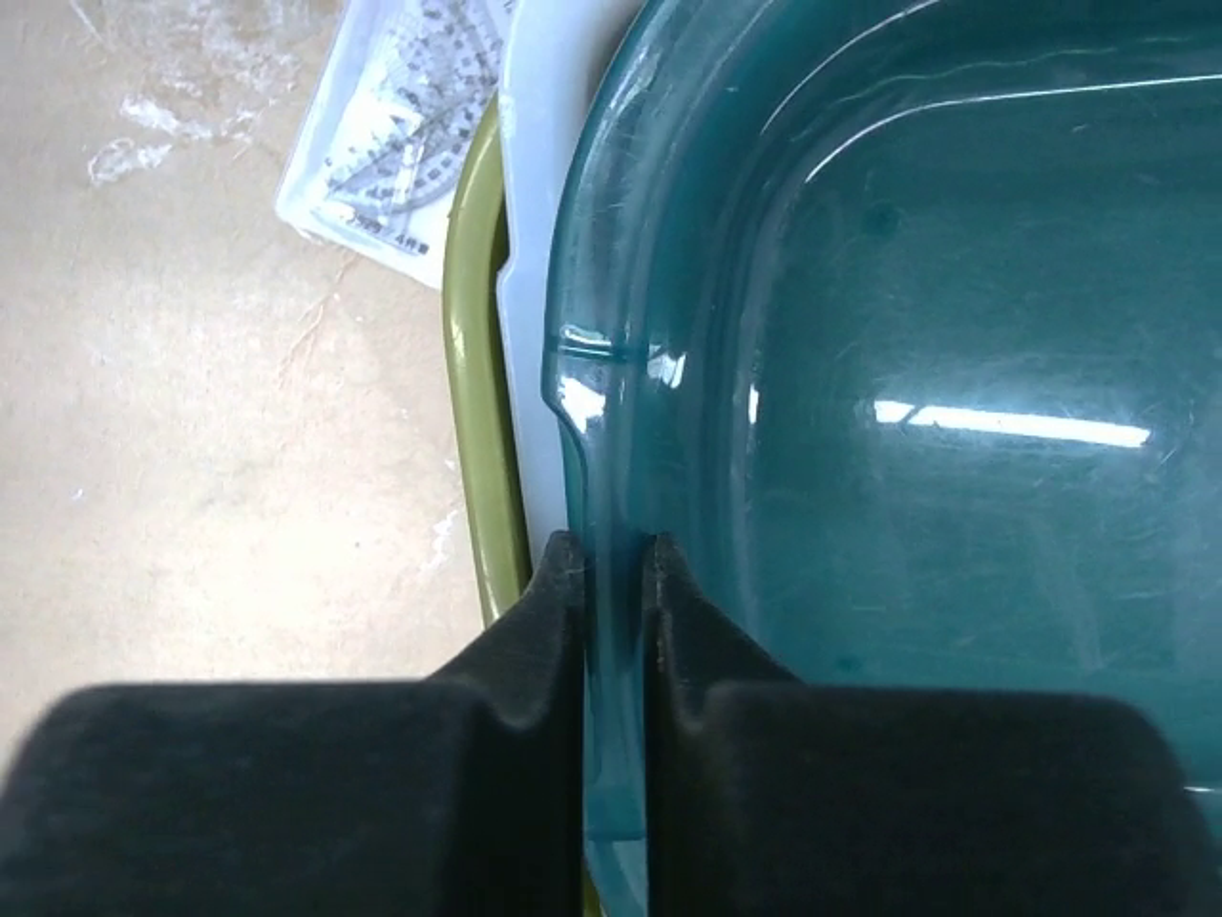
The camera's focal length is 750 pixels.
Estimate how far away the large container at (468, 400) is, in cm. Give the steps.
True size ~ 1.1 cm
Opposite edges: (447, 362), (502, 358)
Size in the image = sqrt((502 - 447)**2 + (362 - 358)**2) = 55 px
Depth = focal length * true size / size in the image = 750 * 1.1 / 55 = 15.0 cm
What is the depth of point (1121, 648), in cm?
20.1
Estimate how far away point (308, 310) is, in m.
0.299
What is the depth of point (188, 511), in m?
0.311
